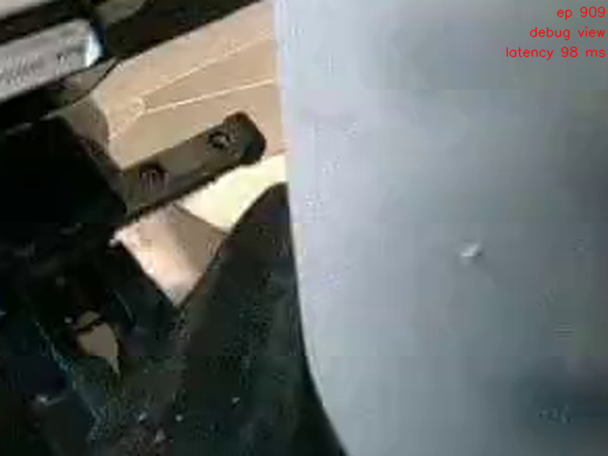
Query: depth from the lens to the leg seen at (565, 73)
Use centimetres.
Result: 4.6 centimetres
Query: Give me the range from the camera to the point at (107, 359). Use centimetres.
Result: 21.7 centimetres
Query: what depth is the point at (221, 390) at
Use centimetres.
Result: 6.7 centimetres
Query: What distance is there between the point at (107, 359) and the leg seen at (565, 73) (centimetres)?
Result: 18.7 centimetres
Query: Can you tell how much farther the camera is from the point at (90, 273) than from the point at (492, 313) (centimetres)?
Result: 15.9 centimetres
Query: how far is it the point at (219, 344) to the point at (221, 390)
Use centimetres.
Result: 0.5 centimetres
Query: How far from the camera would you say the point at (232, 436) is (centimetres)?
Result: 6.3 centimetres
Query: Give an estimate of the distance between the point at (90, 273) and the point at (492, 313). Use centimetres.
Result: 17.2 centimetres
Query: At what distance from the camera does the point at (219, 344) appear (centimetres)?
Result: 7.0 centimetres
